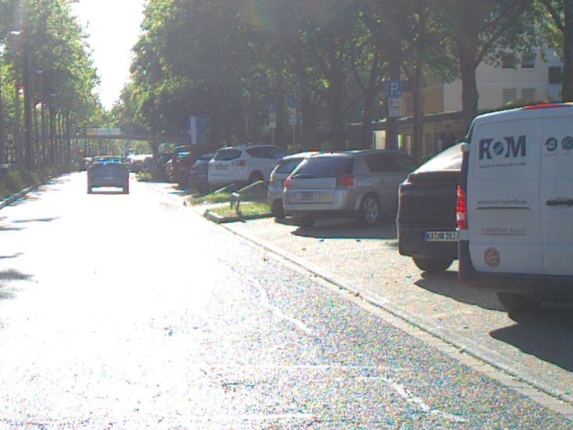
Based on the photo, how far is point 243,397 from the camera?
8.23m

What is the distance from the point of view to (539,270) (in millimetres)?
11361

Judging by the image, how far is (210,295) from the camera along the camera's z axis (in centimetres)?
1401

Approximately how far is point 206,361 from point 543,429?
2916mm

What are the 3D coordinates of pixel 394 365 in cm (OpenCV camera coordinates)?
(78, 106, 961)

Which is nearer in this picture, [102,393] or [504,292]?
[102,393]

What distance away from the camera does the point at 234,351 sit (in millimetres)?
10153

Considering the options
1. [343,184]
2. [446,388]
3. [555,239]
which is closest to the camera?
[446,388]

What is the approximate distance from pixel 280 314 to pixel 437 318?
5.18ft

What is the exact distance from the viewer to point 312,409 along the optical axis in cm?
776

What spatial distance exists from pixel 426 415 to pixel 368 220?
17.4 metres

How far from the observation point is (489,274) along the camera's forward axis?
11.6 meters

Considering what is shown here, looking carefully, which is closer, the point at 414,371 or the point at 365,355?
the point at 414,371

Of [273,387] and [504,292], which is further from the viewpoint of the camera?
[504,292]

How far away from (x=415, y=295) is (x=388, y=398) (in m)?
5.66

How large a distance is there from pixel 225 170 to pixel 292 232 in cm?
1905

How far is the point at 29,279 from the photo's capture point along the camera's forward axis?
15569 millimetres

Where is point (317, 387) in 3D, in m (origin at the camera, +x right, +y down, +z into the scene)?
(0.19, 1.08, 8.56)

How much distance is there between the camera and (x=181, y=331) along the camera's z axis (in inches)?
442

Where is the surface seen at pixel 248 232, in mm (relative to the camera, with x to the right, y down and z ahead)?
(-747, 329, 25360)

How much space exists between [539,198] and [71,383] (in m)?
4.72

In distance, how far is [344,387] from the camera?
8.63 metres

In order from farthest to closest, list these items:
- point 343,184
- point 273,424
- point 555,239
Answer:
point 343,184, point 555,239, point 273,424
